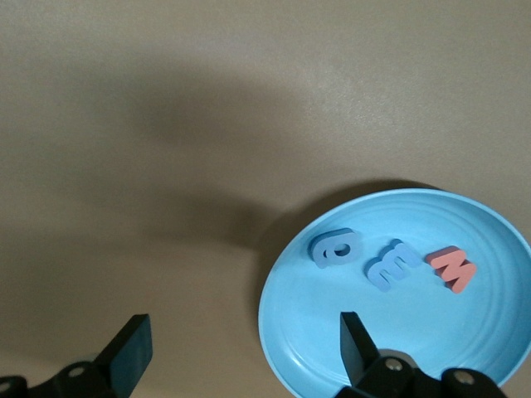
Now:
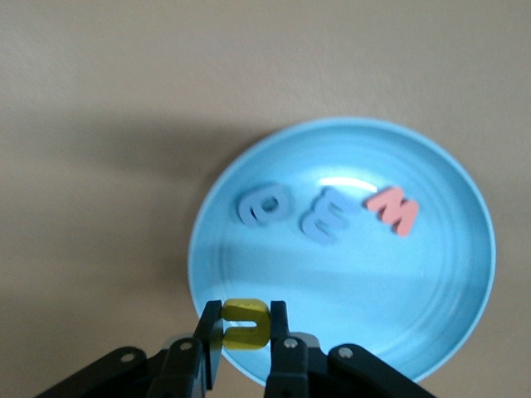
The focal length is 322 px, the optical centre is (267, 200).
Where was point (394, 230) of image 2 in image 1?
[449, 287]
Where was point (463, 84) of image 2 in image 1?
out of view
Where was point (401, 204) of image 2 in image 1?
[462, 265]
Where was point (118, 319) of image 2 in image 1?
[176, 328]
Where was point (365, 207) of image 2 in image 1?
[427, 263]
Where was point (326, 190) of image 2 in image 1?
[395, 243]
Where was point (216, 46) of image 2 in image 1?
[316, 96]
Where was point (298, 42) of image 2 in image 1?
[395, 104]
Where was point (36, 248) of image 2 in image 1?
[109, 256]
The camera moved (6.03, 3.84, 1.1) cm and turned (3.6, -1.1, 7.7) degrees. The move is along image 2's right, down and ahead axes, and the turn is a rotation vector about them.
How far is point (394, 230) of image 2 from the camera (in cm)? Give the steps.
Match in image 1: (449, 287)
Lens distortion: small
With the camera's turn undone = (449, 287) rotated by (-3.6, 1.1, -7.7) degrees = (472, 284)
Shift in x = 472 - 394 = 78 px
Pixels from centre = 472 - 267 = 205 px
Depth = (focal length * move right - pixels from centre * move ahead) / shift = (322 * 6.03 - 205 * 1.1) / 78 = (1941.66 - 225.5) / 78 = 1716.16 / 78 = 22.0 cm
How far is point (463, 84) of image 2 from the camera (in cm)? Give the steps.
Match in image 1: out of view, so can't triangulate
Depth by eye: about 20.4 cm
